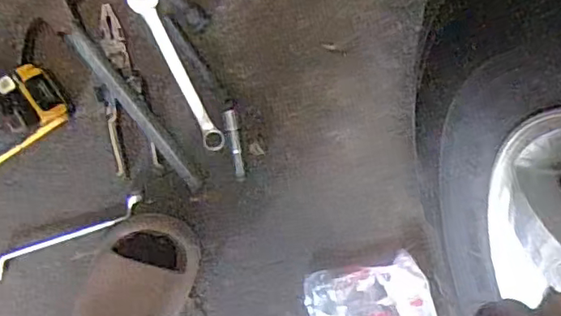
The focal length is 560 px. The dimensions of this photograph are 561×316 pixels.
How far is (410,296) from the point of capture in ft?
2.385

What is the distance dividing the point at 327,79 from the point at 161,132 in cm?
21.7

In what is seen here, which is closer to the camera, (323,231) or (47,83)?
(47,83)

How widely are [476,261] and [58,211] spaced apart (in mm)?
489

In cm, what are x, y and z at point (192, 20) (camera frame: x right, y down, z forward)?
(-10.6, -16.5, 67.5)

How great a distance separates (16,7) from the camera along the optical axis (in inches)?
25.38

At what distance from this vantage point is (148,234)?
2.255 feet

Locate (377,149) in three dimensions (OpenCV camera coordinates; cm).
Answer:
(12.5, -1.1, 72.7)

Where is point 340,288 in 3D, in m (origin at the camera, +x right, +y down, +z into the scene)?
(0.076, 0.166, 0.715)

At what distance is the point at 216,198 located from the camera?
69.4cm

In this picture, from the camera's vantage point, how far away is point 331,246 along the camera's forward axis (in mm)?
729

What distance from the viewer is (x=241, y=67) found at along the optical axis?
0.690m

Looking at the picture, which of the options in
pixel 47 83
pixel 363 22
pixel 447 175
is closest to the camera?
pixel 447 175

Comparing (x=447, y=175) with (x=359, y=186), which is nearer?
(x=447, y=175)

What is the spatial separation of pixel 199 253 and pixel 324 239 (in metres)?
0.162

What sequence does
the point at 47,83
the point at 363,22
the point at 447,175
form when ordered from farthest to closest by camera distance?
the point at 363,22
the point at 47,83
the point at 447,175

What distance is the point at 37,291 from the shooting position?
0.699 meters

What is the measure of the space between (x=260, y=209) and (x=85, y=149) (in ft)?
0.742

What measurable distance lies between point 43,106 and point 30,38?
0.089 meters

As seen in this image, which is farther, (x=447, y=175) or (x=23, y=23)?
(x=23, y=23)

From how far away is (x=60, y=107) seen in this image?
63.0 centimetres

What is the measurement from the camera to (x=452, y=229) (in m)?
0.614

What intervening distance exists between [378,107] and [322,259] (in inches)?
8.15
